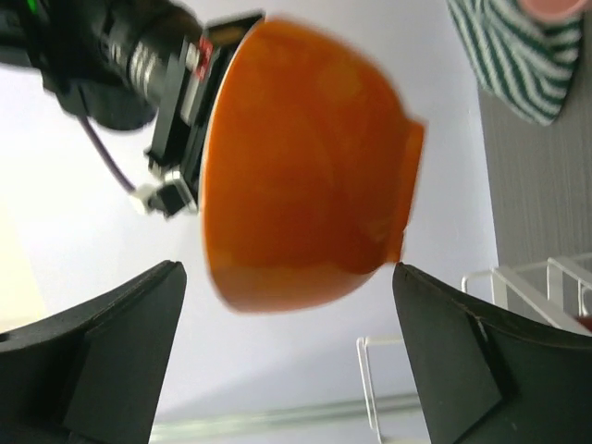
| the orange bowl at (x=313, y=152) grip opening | 6.6 cm |
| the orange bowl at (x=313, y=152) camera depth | 10.3 cm |
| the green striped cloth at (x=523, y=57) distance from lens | 35.2 cm |
